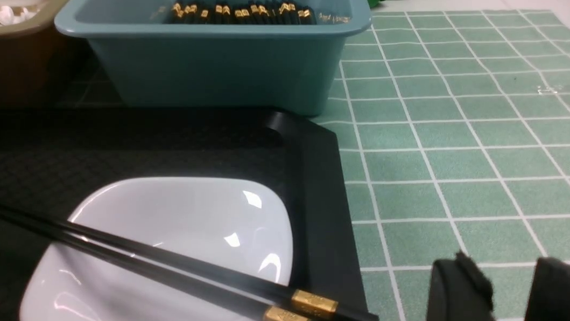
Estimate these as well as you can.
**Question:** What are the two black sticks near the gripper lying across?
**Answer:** They are lying across a white dish that sits in a black tray.

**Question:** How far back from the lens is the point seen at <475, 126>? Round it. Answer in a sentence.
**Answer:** The distance between the lens and the point seen at <475, 126> is 42 centimetres.

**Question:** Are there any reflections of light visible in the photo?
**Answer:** Yes, bright glints of light show on the glossy white dish.

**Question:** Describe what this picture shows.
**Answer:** A black tray holding a white dish with two black and gold chopsticks across it sits on a green tiled surface, with a blue-grey bin of more gold-banded black sticks behind it and dark gripper fingers at the lower right.

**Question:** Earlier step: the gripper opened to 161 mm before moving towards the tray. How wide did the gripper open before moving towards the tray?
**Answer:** 161 mm

